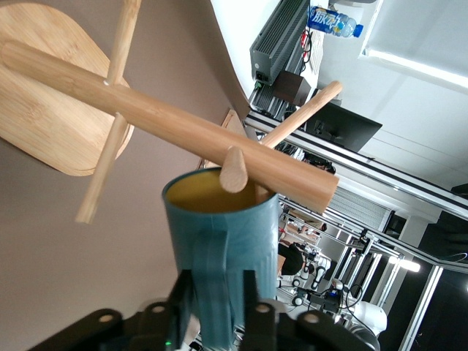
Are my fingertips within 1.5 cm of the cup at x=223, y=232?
no
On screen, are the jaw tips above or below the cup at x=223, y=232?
below
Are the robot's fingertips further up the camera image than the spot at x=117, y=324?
yes
